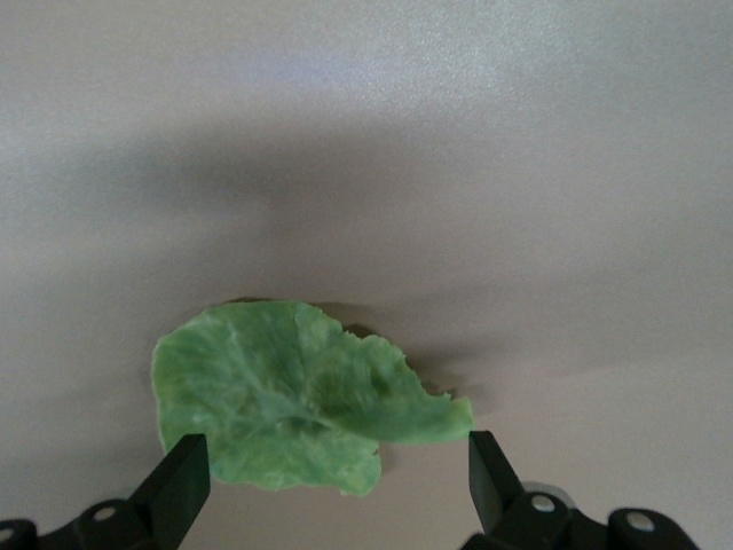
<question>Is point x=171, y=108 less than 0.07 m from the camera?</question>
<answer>no</answer>
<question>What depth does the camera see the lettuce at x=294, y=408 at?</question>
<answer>Somewhere near 0.205 m.</answer>
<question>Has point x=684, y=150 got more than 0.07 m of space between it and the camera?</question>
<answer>yes</answer>
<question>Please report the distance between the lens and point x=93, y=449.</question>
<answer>Close to 0.220 m.</answer>
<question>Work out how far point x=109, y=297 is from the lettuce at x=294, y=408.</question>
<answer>0.095 m or so.</answer>
